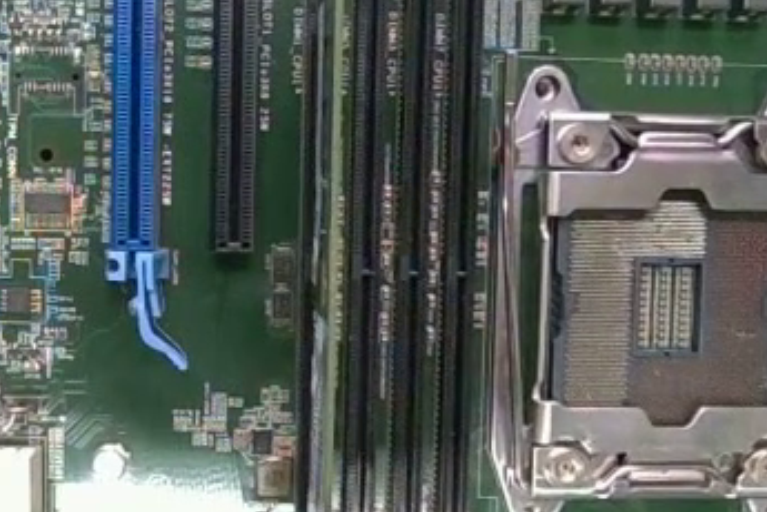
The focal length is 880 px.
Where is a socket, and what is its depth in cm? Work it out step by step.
Pixel: (668, 297)
Edges: (673, 116), (673, 495)
Size in pixels = 495 - 116 = 379 px
Real size ~ 8.2 cm
Distance from the camera = focal length * real size / size in pixels = 880 * 8.2 / 379 = 19.0 cm
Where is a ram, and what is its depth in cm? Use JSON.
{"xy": [336, 183], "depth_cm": 18.7}
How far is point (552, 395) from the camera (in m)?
0.190
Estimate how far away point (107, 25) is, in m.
0.185
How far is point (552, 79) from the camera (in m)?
0.190
